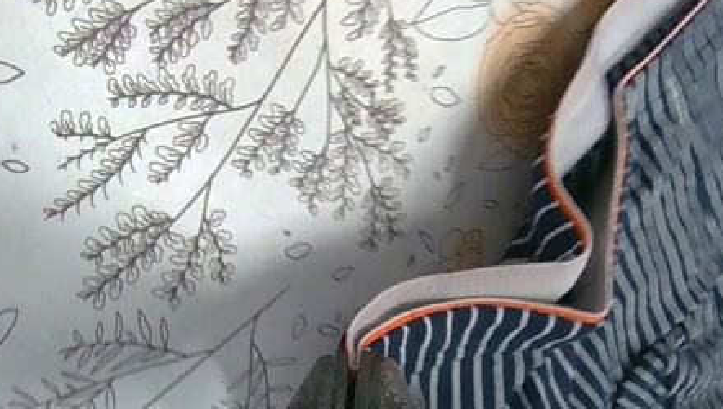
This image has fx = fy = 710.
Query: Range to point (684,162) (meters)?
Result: It's 0.236 meters away.
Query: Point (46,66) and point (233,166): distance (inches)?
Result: About 1.7 inches, straight-line.
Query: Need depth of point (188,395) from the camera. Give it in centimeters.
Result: Roughly 16.7 centimeters from the viewpoint.
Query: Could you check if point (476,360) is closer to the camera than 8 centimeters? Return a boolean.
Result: False
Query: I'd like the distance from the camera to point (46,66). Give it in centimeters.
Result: That's 13.6 centimeters.
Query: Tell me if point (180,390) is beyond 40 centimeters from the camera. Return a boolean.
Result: False
